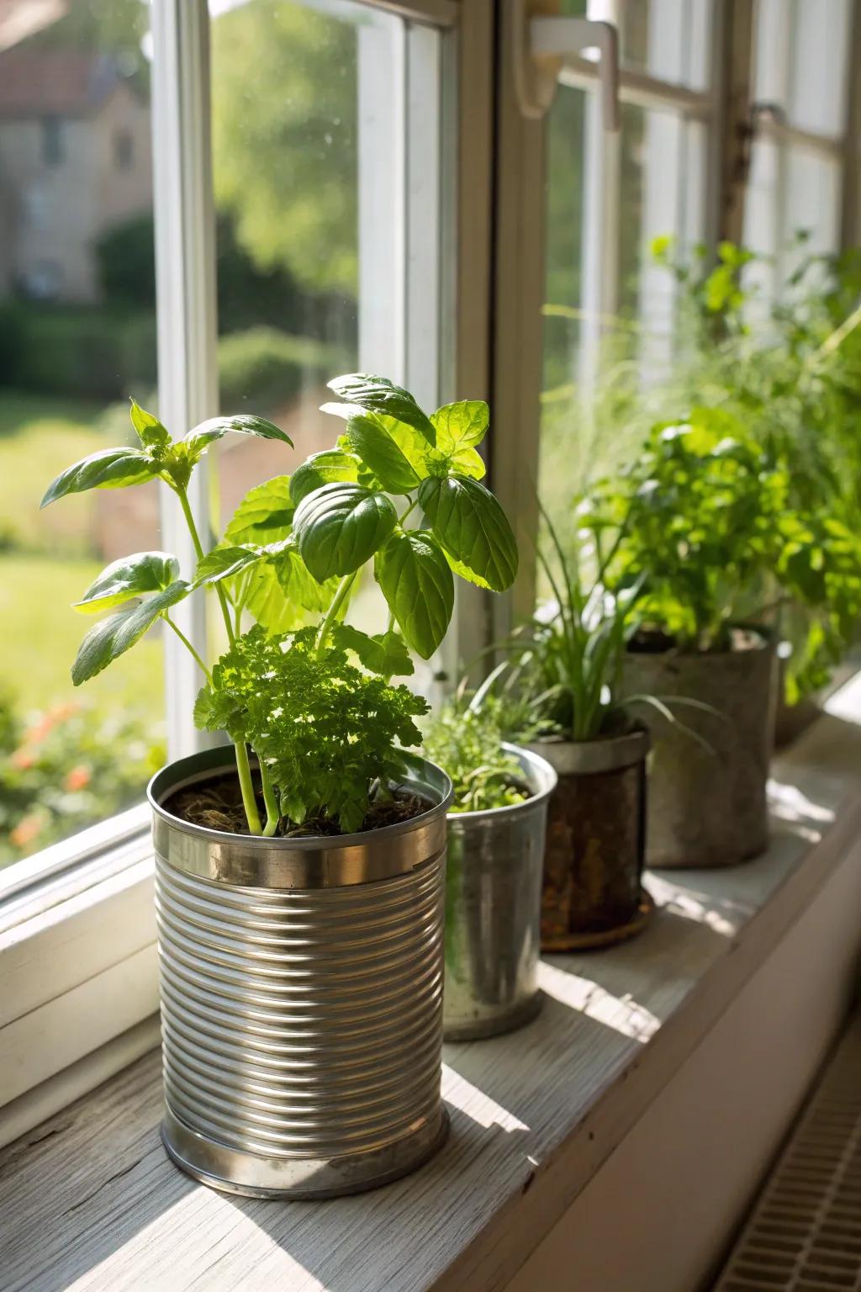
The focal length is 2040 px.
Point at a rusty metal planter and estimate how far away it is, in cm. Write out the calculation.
Pixel: (714, 769)
Endpoints: (704, 865), (711, 653)
Span in pixels = √((711 - 704)² + (865 - 653)²) = 212 px
Physical span ≈ 11.3 cm
Distance = focal length × physical span / span in pixels = 2040 × 11.3 / 212 = 108.7 cm
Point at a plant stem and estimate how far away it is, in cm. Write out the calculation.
Pixel: (231, 638)
Endpoints: (185, 489), (260, 832)
Span in pixels = √((260 - 185)² + (832 - 489)²) = 351 px
Physical span ≈ 13.1 cm
Distance = focal length × physical span / span in pixels = 2040 × 13.1 / 351 = 76.1 cm
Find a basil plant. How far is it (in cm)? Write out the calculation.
Pixel: (310, 587)
Endpoints: (248, 827), (399, 389)
Span in pixels = √((399 - 248)² + (827 - 389)²) = 463 px
Physical span ≈ 16.5 cm
Distance = focal length × physical span / span in pixels = 2040 × 16.5 / 463 = 72.7 cm
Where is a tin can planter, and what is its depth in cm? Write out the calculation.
Pixel: (299, 997)
Endpoints: (230, 752), (308, 1194)
Span in pixels = √((308 - 230)² + (1194 - 752)²) = 449 px
Physical span ≈ 16.5 cm
Distance = focal length × physical span / span in pixels = 2040 × 16.5 / 449 = 75.0 cm
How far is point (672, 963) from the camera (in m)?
0.98
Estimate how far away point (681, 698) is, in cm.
105.5
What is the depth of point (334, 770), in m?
0.73
